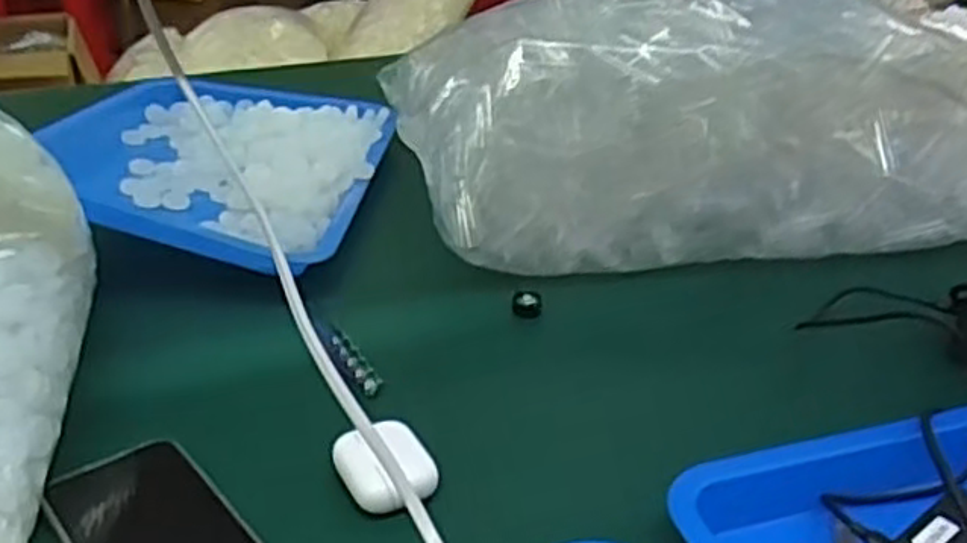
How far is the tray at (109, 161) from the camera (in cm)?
85.4
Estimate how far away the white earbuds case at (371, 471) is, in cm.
52.6
